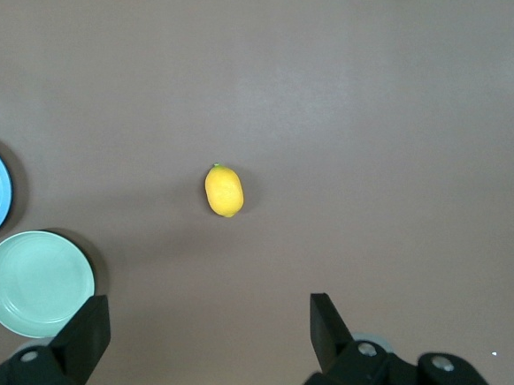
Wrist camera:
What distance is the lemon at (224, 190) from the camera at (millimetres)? 539 millimetres.
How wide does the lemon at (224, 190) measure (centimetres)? 6 centimetres.
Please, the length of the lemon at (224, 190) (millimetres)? 86 millimetres.
